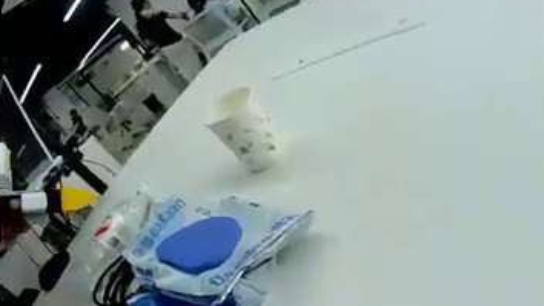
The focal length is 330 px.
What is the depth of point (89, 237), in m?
0.630
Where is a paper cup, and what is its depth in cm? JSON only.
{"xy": [238, 123], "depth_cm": 32.9}
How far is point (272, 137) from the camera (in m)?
0.354
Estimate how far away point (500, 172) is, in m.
0.166
